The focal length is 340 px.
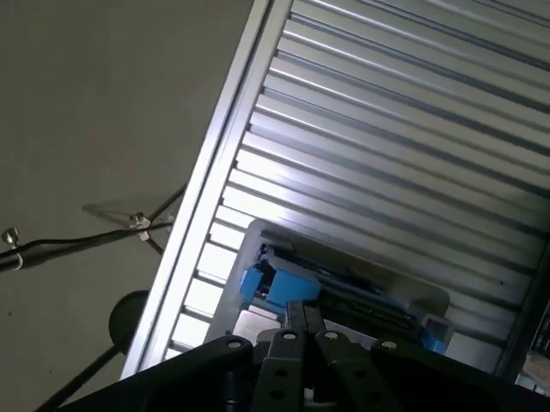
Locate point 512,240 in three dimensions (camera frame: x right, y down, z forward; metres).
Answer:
(0.241, 0.033, 0.340)

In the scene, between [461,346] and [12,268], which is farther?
[12,268]

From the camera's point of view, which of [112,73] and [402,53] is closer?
[402,53]

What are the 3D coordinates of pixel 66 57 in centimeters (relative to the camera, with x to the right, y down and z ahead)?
(-73.2, -52.6, 116.0)

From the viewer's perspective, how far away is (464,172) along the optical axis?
0.339 meters

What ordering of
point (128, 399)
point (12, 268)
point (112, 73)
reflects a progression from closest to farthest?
1. point (128, 399)
2. point (12, 268)
3. point (112, 73)

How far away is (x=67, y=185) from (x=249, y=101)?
42.75 inches

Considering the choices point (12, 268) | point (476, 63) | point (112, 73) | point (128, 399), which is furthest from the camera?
point (112, 73)

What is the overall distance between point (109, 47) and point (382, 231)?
1220mm

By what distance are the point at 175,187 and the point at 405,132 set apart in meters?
0.956

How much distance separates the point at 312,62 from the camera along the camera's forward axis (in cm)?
34.0

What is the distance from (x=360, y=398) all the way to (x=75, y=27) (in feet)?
4.806

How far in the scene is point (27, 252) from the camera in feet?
1.441

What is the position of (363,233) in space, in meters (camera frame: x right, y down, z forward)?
(0.089, 0.026, 0.343)

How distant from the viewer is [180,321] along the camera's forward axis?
0.349 m

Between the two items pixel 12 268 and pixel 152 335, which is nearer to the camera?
pixel 152 335

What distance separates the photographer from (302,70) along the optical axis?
34.1 centimetres

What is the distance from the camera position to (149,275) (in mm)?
1183

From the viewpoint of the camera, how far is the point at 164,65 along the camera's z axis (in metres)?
1.163

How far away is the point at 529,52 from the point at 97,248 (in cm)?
126.1

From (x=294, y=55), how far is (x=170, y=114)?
36.43 inches

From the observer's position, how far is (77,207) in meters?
1.170

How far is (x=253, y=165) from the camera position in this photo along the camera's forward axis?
0.344m
